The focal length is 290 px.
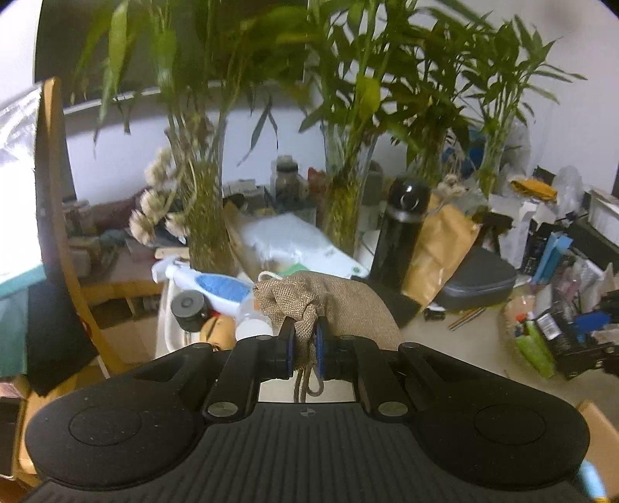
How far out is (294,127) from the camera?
93.8cm

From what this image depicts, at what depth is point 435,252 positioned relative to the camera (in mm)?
498

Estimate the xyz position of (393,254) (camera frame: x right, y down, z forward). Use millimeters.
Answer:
(135, -5, 435)

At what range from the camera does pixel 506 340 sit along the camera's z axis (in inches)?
17.43

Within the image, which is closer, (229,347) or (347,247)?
(229,347)

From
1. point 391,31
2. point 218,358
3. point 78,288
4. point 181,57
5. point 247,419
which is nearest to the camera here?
point 247,419

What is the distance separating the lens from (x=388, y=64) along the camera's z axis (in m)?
0.388

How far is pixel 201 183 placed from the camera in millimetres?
440

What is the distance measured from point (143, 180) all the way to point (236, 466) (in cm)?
105.5

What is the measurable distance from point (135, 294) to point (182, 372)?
732 millimetres

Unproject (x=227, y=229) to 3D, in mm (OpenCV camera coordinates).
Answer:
(-144, -52, 509)

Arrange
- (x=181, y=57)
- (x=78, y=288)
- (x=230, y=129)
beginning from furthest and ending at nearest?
(x=230, y=129), (x=78, y=288), (x=181, y=57)

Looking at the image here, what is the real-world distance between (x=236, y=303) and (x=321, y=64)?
0.408 meters

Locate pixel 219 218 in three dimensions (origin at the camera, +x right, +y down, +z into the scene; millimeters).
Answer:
(-156, -71, 498)

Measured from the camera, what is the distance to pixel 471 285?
459 millimetres

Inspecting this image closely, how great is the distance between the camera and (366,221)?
0.807m

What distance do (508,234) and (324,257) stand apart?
0.500 meters

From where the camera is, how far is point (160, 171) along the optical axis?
0.802 feet

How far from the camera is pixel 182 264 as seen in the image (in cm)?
52.5

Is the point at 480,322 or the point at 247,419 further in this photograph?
the point at 480,322

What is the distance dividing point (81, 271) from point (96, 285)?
0.069 meters

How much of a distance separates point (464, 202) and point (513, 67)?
1.337 ft

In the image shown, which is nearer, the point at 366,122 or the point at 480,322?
the point at 366,122
